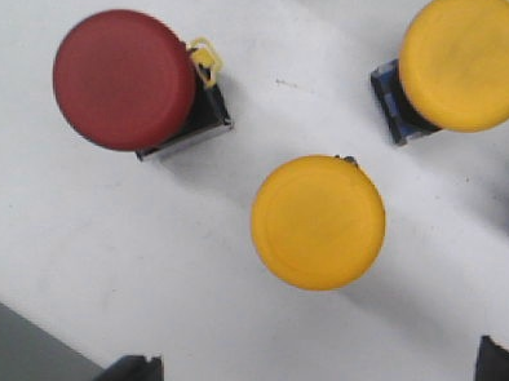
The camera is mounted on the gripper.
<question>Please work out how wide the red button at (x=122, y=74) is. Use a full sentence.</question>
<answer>For the red button at (x=122, y=74), the width is 1.5 inches.</answer>
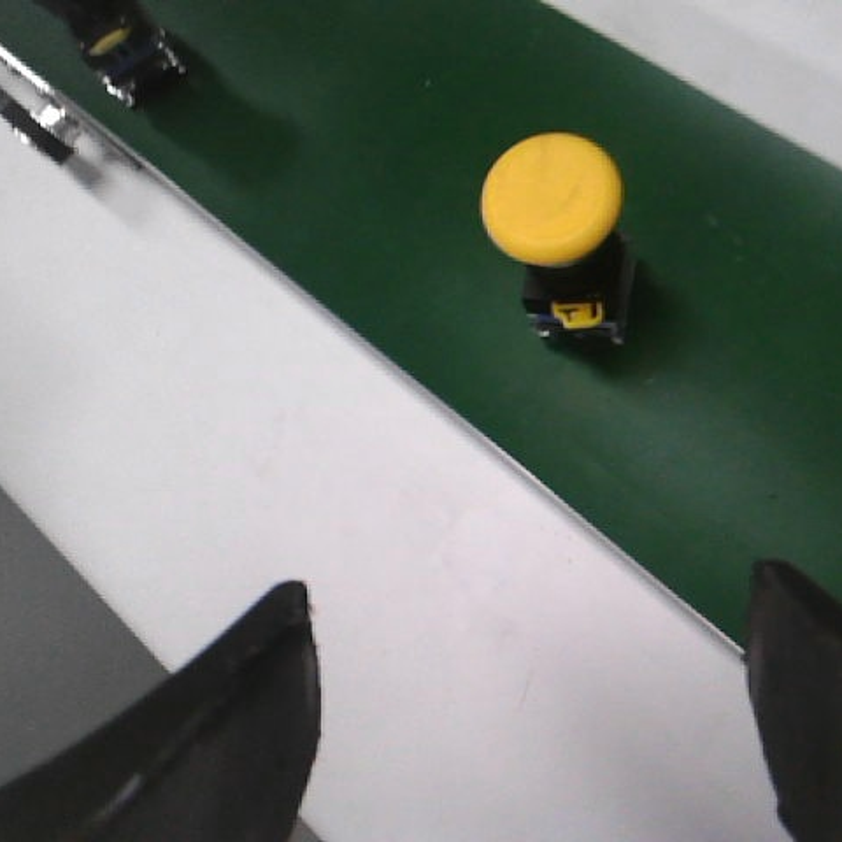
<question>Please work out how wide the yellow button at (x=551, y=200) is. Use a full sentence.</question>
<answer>For the yellow button at (x=551, y=200), the width is 1.4 inches.</answer>
